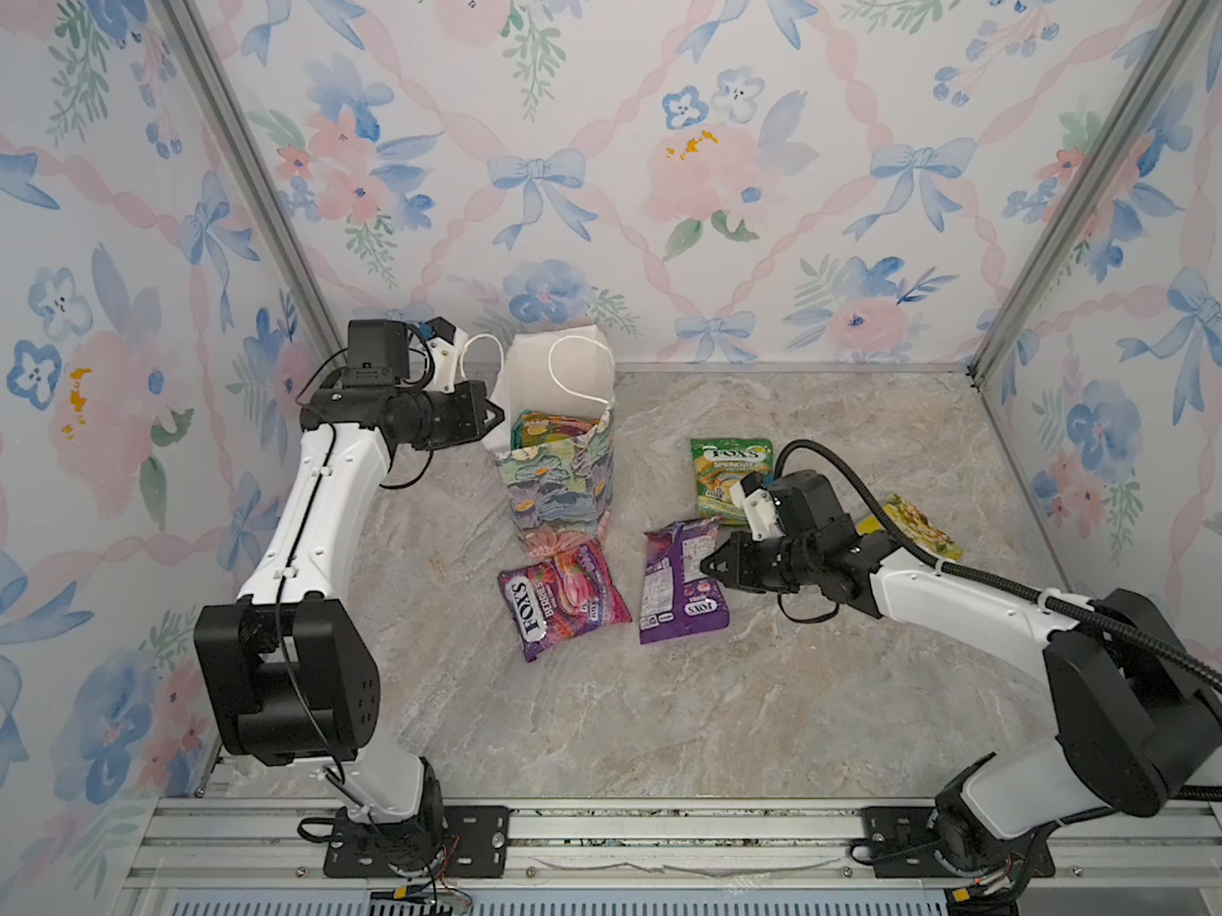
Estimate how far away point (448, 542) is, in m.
1.006
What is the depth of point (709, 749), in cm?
82.2
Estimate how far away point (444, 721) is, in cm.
84.1
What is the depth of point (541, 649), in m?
0.882
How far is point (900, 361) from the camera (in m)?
1.274
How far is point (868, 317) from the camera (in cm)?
119.5
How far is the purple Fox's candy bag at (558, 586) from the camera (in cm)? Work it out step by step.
Actual span ≈ 14.2 cm
Edge pixels: (509, 604), (606, 567)
Apparent span = √((606 − 509)² + (604 − 567)²) = 104 px
Focal length ≈ 670 px
Distance from the camera = focal length × actual span / apparent span = 670 × 14.2 / 104 = 91.5 cm
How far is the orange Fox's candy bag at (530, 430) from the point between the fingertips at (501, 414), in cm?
13.4
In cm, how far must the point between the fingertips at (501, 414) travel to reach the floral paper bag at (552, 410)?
16.4
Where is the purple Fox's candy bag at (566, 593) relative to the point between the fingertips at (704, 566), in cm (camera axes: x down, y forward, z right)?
4.2, 2.8, -18.5
